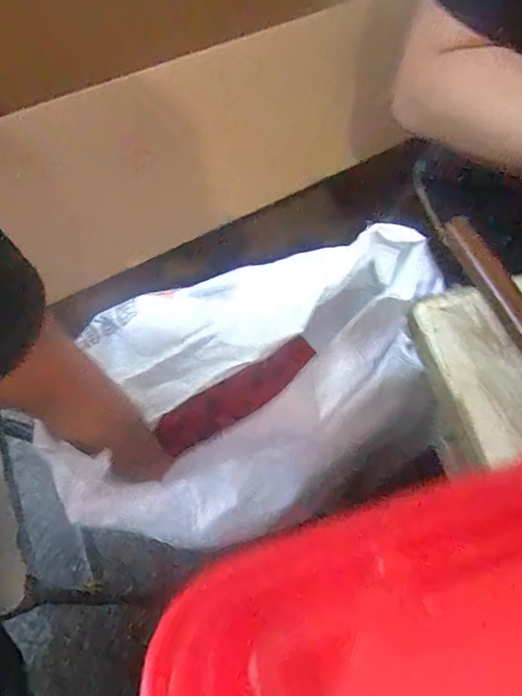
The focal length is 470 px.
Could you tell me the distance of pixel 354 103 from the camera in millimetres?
644

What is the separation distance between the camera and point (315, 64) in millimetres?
622

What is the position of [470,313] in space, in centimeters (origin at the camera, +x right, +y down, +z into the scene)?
(15.9, -2.6, 36.2)

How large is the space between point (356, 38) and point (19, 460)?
619 mm

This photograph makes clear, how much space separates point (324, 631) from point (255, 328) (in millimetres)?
326

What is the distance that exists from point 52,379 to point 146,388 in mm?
153

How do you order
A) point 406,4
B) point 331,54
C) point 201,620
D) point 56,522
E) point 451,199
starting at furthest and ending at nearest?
point 451,199 → point 331,54 → point 56,522 → point 406,4 → point 201,620

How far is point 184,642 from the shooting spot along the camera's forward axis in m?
0.149

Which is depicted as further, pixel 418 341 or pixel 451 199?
pixel 451 199

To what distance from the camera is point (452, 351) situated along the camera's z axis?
352mm

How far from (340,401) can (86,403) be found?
21.4 centimetres

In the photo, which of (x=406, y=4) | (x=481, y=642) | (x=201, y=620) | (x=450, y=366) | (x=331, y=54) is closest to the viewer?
(x=201, y=620)

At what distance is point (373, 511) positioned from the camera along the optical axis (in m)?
0.181

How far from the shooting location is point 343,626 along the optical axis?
18.4 centimetres

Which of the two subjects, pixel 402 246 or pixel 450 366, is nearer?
pixel 450 366

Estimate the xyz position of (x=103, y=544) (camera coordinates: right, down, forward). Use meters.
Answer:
(-0.173, 0.214, 0.517)

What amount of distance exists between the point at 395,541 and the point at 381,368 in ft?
0.765

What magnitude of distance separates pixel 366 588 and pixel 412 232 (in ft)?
1.059

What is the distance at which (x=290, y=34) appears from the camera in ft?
1.986

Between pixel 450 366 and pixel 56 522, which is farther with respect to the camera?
pixel 56 522

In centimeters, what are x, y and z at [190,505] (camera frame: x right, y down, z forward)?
(-5.7, 12.7, 38.2)

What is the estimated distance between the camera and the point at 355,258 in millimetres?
442

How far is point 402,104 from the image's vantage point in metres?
0.587
